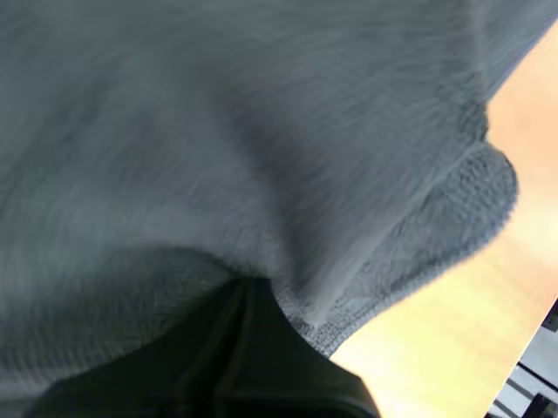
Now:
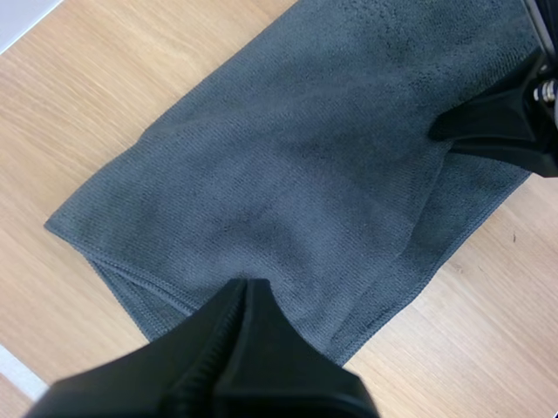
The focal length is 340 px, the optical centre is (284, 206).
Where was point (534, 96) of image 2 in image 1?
out of view
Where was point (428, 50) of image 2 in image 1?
out of view
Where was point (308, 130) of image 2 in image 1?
out of view
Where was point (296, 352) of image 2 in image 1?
on the gripper
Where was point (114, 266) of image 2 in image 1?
out of view
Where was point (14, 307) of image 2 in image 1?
out of view
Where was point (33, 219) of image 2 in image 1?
out of view
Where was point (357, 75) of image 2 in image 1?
out of view
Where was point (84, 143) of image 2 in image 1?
out of view
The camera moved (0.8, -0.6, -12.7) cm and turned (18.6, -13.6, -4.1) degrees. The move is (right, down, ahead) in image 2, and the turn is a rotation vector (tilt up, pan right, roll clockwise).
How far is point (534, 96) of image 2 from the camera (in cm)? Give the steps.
Match in image 1: out of view, so can't triangulate
Estimated depth: about 16.2 cm
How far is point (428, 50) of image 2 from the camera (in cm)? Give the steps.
Match in image 1: out of view, so can't triangulate
Estimated depth: about 23.1 cm
